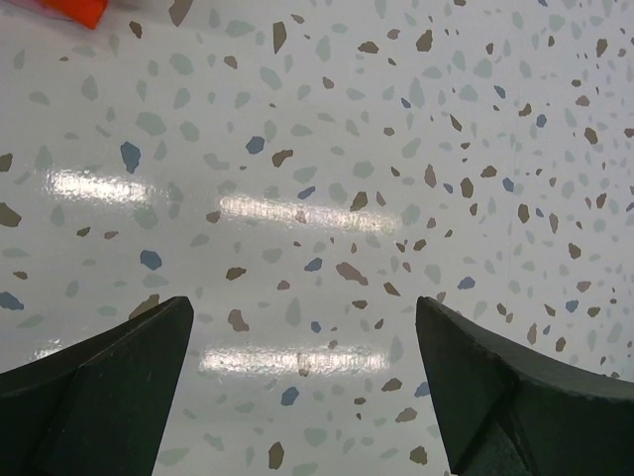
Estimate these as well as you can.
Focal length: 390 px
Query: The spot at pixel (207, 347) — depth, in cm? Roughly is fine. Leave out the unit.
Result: 28
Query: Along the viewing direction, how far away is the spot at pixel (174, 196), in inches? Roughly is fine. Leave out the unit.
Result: 11
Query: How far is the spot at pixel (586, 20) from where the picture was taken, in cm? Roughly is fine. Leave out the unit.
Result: 42
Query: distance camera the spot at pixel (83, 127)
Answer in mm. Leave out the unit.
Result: 260
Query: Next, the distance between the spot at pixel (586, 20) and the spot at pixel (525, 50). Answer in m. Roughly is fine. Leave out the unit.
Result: 0.10
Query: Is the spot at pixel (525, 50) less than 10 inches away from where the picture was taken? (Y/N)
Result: N
